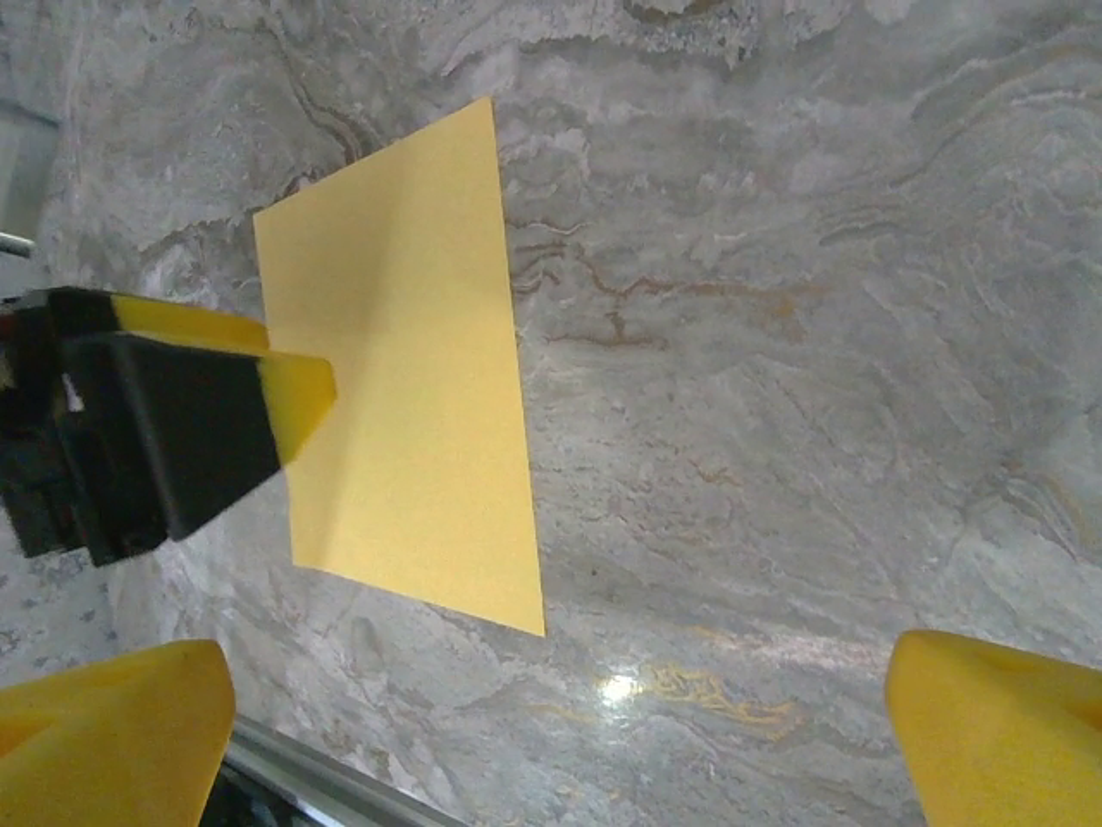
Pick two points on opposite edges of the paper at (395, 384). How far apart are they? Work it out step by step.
True size ≈ 18.9 cm
Opposite edges: (372, 155), (417, 597)
Size in the image = √((417 − 372)² + (597 − 155)²) = 444 px
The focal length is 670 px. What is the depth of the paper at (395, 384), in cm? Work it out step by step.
Distance from the camera = focal length × true size / size in the image = 670 × 18.9 / 444 = 28.5 cm
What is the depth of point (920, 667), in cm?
8.7
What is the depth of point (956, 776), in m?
0.08
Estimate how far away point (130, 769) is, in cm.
7.4
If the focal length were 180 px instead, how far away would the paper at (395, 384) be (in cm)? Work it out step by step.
Distance from the camera = focal length × true size / size in the image = 180 × 18.9 / 444 = 7.7 cm
